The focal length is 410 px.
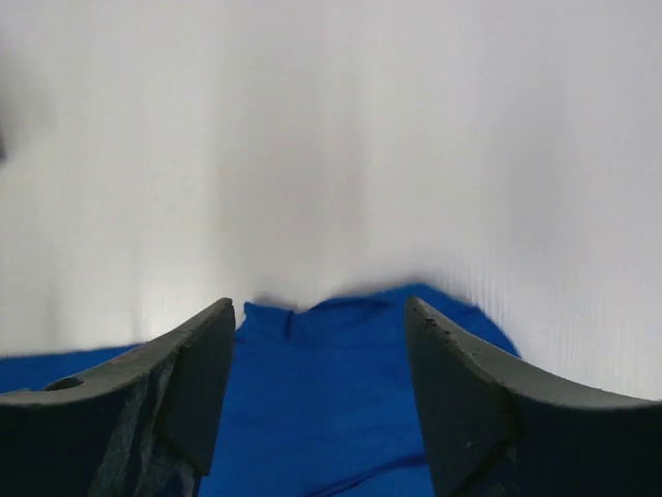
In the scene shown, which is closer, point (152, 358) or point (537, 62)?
point (152, 358)

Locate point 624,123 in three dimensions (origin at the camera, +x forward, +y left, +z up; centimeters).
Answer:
(31.8, -23.3, 10.2)

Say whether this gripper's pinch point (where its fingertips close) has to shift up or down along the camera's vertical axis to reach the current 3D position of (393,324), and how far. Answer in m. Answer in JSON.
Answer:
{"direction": "down", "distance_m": 0.040}

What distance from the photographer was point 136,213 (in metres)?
0.38

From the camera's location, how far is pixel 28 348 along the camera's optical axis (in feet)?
1.29

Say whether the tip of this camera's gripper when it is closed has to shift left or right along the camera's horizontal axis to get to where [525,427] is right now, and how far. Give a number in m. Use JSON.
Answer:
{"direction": "right", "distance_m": 0.034}

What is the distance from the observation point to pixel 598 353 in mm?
317

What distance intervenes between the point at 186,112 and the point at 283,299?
193 mm

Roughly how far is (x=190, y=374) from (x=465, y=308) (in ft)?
0.90

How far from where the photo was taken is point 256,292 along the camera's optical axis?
0.36 meters

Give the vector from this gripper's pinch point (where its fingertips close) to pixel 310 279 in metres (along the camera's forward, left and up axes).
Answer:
(0.202, 0.014, -0.003)

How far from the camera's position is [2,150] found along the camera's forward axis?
0.40m

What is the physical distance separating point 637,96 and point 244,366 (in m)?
0.39

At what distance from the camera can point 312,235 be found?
13.84 inches

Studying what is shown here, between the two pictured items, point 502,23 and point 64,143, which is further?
point 64,143

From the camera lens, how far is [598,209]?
319 millimetres

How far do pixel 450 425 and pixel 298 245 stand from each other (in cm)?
26.7

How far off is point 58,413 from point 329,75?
1.147ft

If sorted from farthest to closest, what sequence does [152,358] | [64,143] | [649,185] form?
[64,143] > [649,185] > [152,358]

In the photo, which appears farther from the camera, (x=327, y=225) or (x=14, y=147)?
(x=14, y=147)

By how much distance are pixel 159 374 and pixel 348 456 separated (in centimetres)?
30.6

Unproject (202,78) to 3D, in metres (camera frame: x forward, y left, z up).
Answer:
(0.368, 0.118, 0.159)

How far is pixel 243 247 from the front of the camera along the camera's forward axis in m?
0.36

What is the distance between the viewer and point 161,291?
0.37 m

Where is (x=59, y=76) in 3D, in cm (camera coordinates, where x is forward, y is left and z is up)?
(39.0, 26.4, 17.1)

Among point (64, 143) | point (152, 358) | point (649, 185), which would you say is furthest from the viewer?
point (64, 143)

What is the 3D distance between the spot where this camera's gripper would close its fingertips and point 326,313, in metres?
0.20
